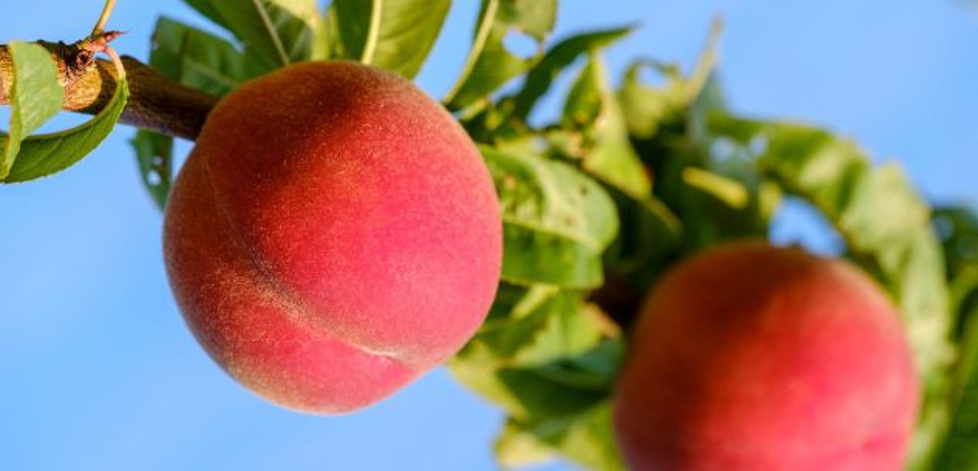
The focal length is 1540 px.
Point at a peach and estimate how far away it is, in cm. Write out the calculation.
Position in the image: (331, 235)
Edge pixels: (315, 411), (349, 62)
Apparent size = √((349 − 315)² + (411 − 62)²) = 351 px
True size ≈ 6.9 cm
Distance from the camera = focal length × true size ÷ apparent size = 1540 × 6.9 ÷ 351 = 30.3 cm
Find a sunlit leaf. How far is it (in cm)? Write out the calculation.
Position in the image: (604, 132)
Edge pixels: (581, 71), (632, 196)
Apparent size = √((632 − 581)² + (196 − 71)²) = 135 px
True size ≈ 3.7 cm
Distance from the camera = focal length × true size ÷ apparent size = 1540 × 3.7 ÷ 135 = 42.2 cm
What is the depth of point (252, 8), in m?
0.34
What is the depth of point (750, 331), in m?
0.39
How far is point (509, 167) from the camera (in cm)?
35.7
